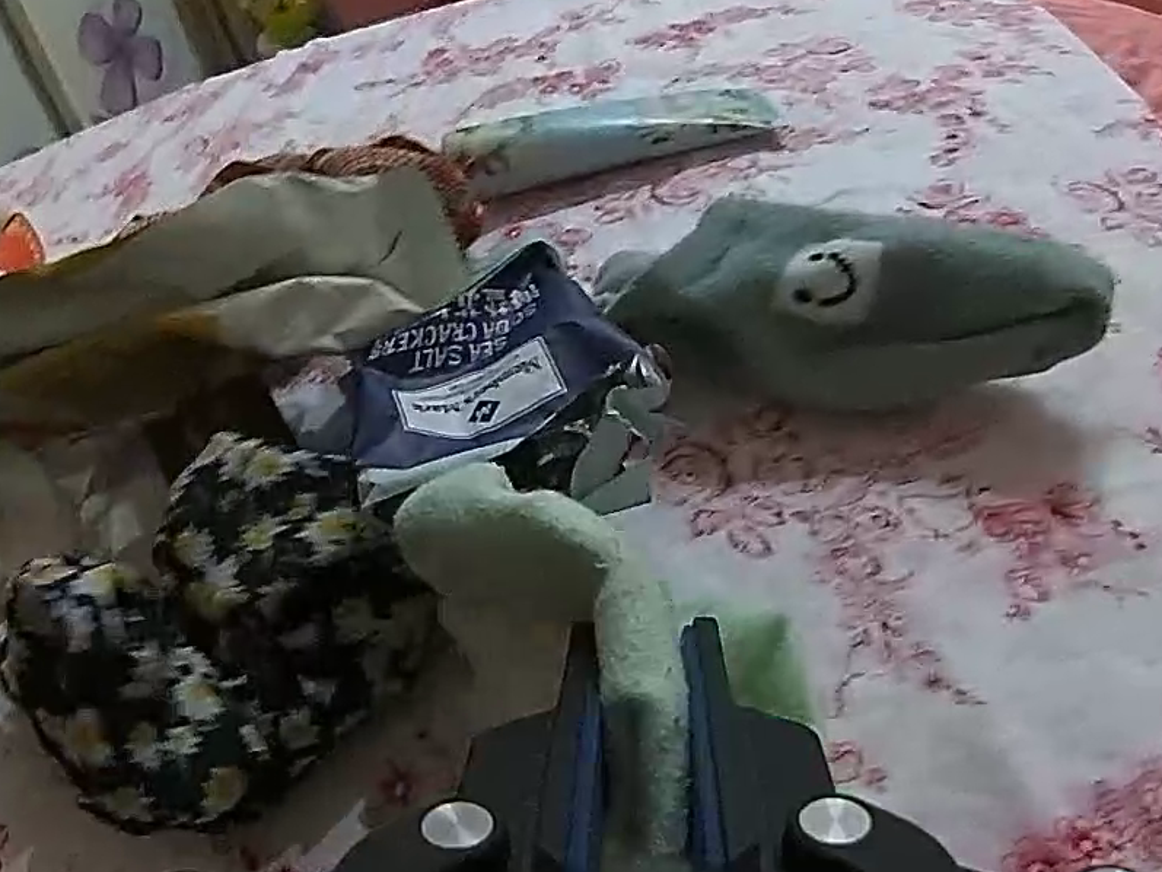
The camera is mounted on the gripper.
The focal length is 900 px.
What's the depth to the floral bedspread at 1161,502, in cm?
Approx. 15.5 cm
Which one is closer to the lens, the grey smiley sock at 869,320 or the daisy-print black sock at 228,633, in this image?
The daisy-print black sock
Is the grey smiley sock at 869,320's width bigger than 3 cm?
Yep
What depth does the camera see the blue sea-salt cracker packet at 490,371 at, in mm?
Approx. 161 mm
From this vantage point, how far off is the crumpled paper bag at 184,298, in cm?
Approx. 15.1 cm
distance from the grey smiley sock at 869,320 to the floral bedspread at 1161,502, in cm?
Approx. 6.9 cm
